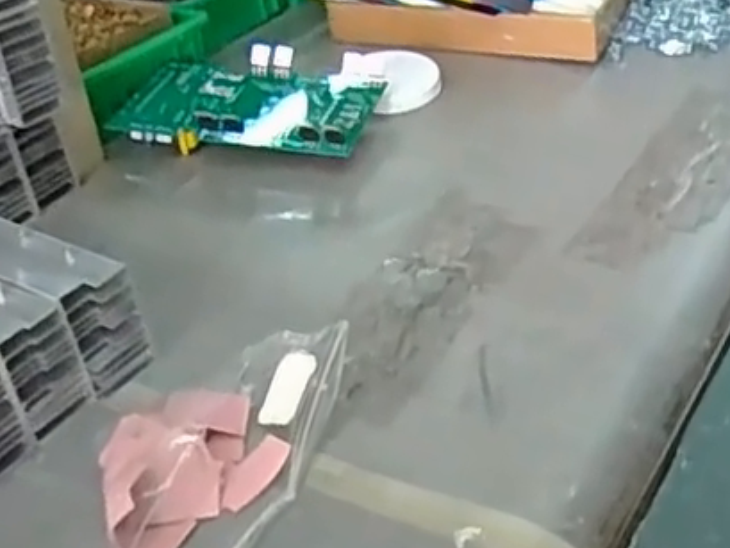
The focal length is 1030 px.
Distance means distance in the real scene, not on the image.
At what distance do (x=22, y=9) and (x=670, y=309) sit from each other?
55.3cm

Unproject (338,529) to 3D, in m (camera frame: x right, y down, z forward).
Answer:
(-0.013, 0.136, 0.563)

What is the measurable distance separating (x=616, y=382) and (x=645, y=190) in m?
0.23

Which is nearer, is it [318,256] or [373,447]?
[373,447]

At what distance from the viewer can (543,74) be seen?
1.06 metres

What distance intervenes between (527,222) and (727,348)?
0.677 feet

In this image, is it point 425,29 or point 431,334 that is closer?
point 431,334

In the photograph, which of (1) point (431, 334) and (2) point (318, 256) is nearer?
(1) point (431, 334)

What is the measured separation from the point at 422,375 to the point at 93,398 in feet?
0.70

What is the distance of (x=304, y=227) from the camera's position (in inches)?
34.39

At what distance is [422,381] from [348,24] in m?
0.60

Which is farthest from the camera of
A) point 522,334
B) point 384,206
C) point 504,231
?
point 384,206

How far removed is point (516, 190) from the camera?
2.799 feet

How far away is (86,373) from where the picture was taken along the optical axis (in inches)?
27.10

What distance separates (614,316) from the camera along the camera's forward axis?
69.3 centimetres

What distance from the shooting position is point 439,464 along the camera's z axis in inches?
23.64

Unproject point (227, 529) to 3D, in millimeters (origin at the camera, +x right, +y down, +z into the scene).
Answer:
(-74, 139, 585)

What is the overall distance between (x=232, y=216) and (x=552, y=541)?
45.6cm

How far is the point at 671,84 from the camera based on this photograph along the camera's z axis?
1.00 m

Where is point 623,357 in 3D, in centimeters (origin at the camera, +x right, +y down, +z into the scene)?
(16.8, 5.5, 65.8)

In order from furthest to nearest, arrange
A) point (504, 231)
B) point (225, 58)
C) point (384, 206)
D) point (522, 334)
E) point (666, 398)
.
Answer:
1. point (225, 58)
2. point (384, 206)
3. point (504, 231)
4. point (522, 334)
5. point (666, 398)

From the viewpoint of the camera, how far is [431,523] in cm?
55.5

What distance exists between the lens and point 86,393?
0.69 m
